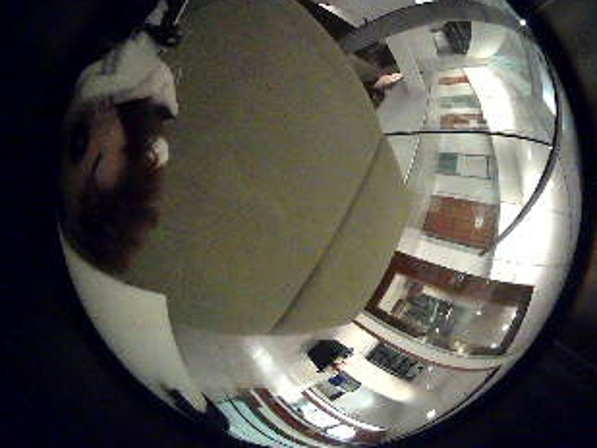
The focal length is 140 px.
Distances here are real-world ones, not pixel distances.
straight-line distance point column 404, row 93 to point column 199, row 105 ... 554.9 centimetres.
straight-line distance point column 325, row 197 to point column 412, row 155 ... 257.3 centimetres.
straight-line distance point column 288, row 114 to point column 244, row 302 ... 36.2 centimetres.
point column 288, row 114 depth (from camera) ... 20.3 centimetres.
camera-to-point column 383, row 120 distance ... 263.4 centimetres.
